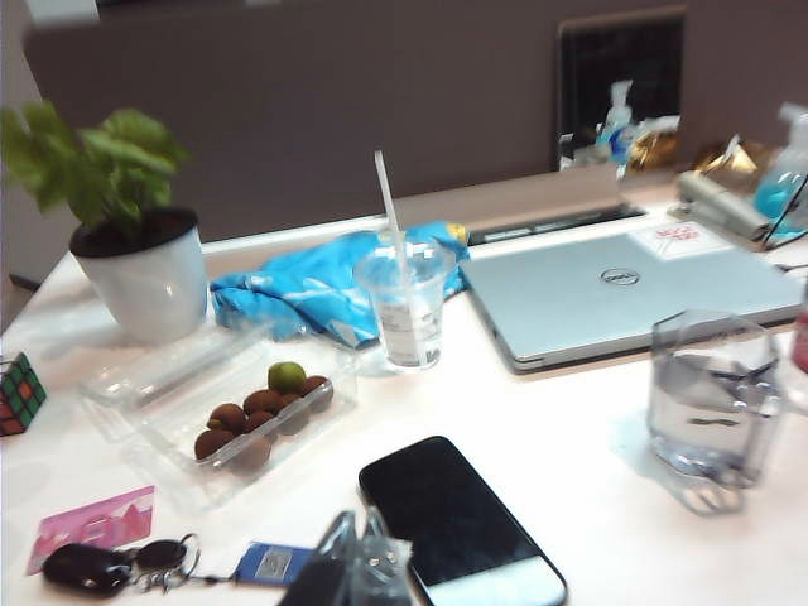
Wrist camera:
Question: lateral delta fingertips to the black phone located at (461,520)
Answer in a sentence.
Answer: That's 3.9 centimetres right.

Question: How much more must the gripper move forward for its fingers to be level with the black phone located at (461,520)? Tell me briefly.
Answer: 21.1 centimetres forward.

